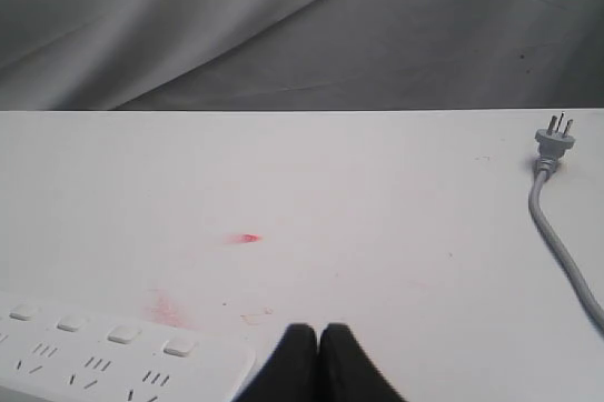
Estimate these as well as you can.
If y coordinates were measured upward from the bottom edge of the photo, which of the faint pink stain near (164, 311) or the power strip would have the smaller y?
the power strip

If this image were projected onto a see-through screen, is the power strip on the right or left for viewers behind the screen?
right

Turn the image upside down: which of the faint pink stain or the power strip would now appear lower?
the faint pink stain

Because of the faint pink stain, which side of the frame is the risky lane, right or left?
left

